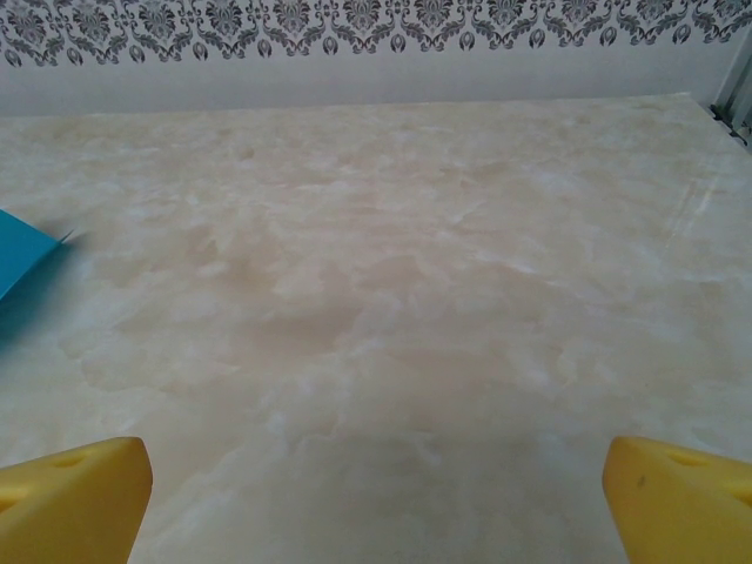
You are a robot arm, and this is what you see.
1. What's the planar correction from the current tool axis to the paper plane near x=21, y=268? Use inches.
Left 7.5 in and down 1.0 in
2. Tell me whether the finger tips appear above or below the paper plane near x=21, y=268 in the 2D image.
Below
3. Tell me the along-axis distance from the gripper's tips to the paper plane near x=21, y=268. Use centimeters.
15.7 cm
